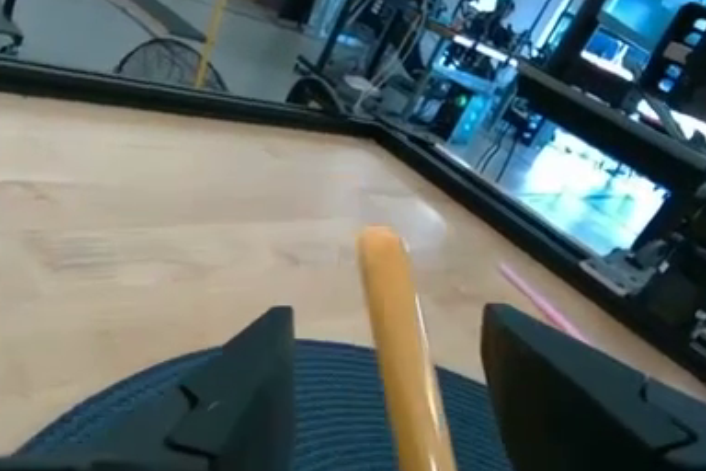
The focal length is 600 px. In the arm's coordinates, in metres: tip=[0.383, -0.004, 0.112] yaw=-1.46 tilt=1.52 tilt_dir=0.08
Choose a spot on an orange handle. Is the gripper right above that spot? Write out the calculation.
Orange handle: at (392, 300)
Where the gripper would land: (385, 325)
Error right in the image ≈ -0.001 m
Error up in the image ≈ 0.001 m
Image right, in the arm's axes = (cos(yaw), sin(yaw)) = (cos(-1.46), sin(-1.46)) = (0.111, -0.994)
Image up, in the arm's axes = (-sin(yaw), cos(yaw)) = (0.994, 0.111)
Move = error right × image right + error up × image up = -0.001 × (0.111, -0.994) + 0.001 × (0.994, 0.111) = (0.001, 0.001) m
Goal = tip + move = (0.383, -0.004) + (0.001, 0.001) = (0.384, -0.003) m
Distance to move = √(0.001² + 0.001²) = 0.001 m
Lined up (within 0.02 m)? 0.001 < 0.02, so yes
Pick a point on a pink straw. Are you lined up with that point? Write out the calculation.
Pink straw: at (506, 271)
Where the gripper would land: (385, 325)
Error right in the image ≈ 0.220 m
Error up in the image ≈ 0.379 m
Image right, in the arm's axes = (cos(yaw), sin(yaw)) = (cos(-1.46), sin(-1.46)) = (0.111, -0.994)
Image up, in the arm's axes = (-sin(yaw), cos(yaw)) = (0.994, 0.111)
Move = error right × image right + error up × image up = 0.220 × (0.111, -0.994) + 0.379 × (0.994, 0.111) = (0.401, -0.177) m
Goal = tip + move = (0.383, -0.004) + (0.401, -0.177) = (0.784, -0.181) m
Distance to move = √(0.401² + (-0.177)²) = 0.438 m
Lined up (within 0.02 m)? 0.438 ≥ 0.02, so no
